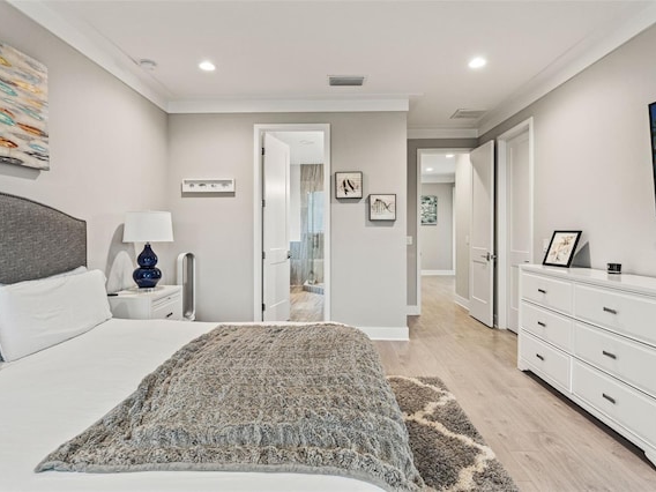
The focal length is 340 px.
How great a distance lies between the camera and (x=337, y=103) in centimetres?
371

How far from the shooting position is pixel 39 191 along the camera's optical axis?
6.87 feet

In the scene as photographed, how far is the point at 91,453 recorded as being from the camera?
2.80ft

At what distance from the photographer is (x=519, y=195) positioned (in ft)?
12.9

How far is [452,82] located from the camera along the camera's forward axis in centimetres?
334

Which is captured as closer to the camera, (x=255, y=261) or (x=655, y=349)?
(x=655, y=349)

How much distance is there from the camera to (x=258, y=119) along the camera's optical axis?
12.3 feet

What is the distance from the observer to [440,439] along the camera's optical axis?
1.85m

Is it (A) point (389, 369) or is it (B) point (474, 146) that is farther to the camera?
(B) point (474, 146)

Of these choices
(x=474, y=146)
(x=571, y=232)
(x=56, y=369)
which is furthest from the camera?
(x=474, y=146)

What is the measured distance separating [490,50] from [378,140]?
1.31 meters

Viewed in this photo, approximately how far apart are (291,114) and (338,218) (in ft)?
4.15

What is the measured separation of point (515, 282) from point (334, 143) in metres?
2.64

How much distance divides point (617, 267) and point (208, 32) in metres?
3.29

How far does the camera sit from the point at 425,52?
2.75 meters

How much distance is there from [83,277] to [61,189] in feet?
2.18

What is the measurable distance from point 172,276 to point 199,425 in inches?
124

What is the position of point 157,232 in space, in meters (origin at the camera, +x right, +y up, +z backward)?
(-1.42, 0.11, -2.83)

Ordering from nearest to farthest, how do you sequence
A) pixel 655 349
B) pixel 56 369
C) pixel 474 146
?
pixel 56 369
pixel 655 349
pixel 474 146

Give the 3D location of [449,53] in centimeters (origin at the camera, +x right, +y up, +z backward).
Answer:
(99, 156, -277)

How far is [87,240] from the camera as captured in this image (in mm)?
2498

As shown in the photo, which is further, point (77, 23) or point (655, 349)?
point (77, 23)

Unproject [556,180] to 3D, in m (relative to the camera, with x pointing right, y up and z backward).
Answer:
(2.09, 0.60, -3.13)
